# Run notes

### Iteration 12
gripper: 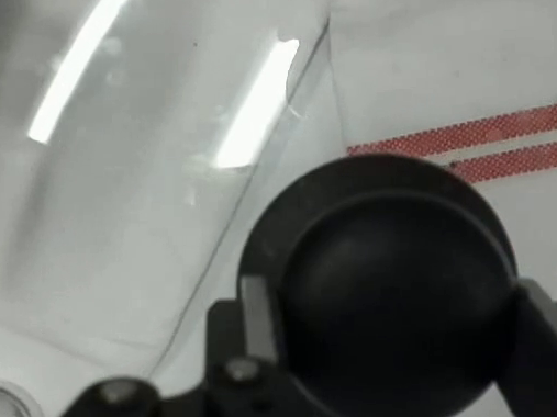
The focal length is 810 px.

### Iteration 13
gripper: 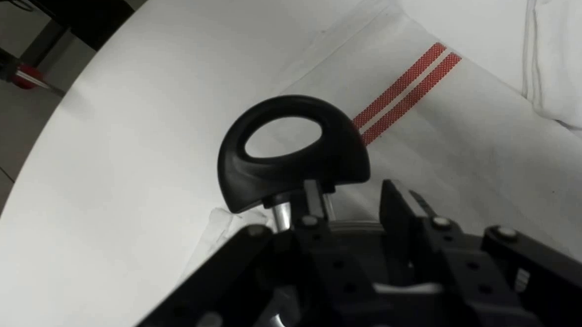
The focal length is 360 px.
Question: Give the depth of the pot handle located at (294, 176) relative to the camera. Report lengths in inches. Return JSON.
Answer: {"result_in": 7.4}

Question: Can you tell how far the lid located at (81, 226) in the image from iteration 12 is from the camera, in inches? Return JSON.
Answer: {"result_in": 12.7}

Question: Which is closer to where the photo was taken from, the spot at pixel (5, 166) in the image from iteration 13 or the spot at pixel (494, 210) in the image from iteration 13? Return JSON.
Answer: {"result": "spot at pixel (494, 210) in the image from iteration 13"}

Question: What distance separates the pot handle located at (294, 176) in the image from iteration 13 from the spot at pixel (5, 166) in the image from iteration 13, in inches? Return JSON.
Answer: {"result_in": 59.5}

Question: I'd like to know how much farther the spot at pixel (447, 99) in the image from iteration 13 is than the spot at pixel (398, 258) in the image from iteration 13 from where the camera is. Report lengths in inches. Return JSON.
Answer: {"result_in": 5.5}

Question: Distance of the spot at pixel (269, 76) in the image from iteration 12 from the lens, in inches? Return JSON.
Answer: {"result_in": 12.6}

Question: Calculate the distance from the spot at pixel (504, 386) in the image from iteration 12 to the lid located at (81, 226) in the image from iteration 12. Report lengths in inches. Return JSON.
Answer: {"result_in": 8.1}

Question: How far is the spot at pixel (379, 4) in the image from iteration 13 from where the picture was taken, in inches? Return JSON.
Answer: {"result_in": 12.7}

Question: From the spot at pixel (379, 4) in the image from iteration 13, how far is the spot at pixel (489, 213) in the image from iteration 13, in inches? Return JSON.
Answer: {"result_in": 7.8}

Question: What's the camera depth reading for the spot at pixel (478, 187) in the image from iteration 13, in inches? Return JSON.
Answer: {"result_in": 10.7}

